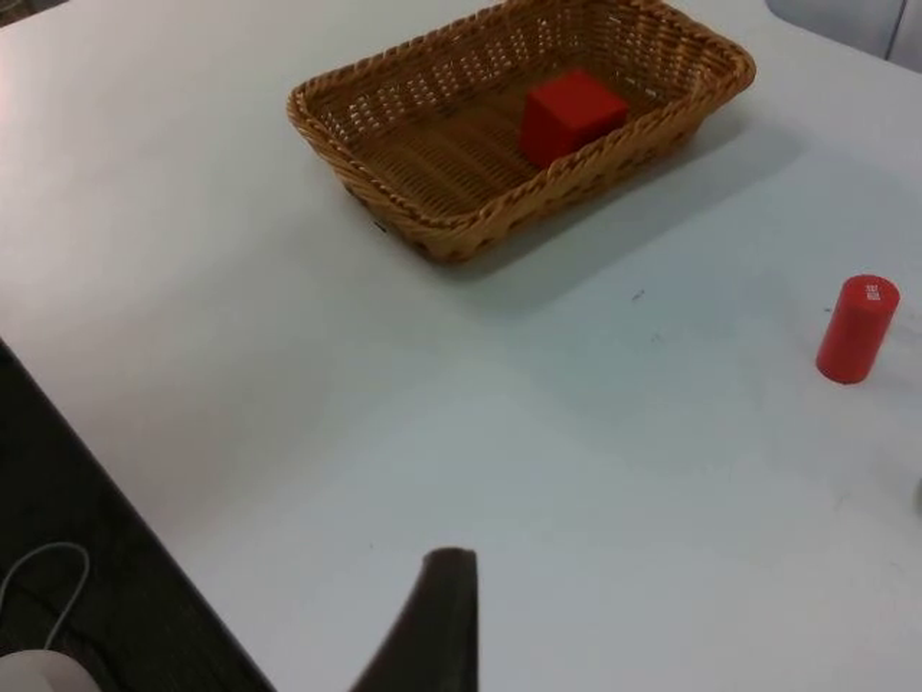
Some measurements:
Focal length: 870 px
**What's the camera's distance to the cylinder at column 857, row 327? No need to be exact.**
The distance between the lens and the cylinder at column 857, row 327 is 47 centimeters.

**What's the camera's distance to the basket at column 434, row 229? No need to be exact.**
The distance between the lens and the basket at column 434, row 229 is 52 centimeters.

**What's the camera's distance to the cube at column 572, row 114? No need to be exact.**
The distance between the lens and the cube at column 572, row 114 is 58 centimeters.

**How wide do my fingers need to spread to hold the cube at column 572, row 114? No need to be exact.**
To grasp the cube at column 572, row 114, the gripper must open about 7 centimeters.

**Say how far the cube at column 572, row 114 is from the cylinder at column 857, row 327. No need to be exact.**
The Euclidean distance from the cube at column 572, row 114 to the cylinder at column 857, row 327 measures 23 centimeters.

